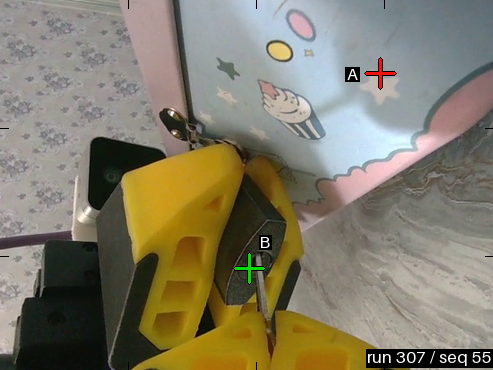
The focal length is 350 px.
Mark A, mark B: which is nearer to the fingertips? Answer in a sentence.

Weighing mark A against mark B, the one closer to the hand is mark B.

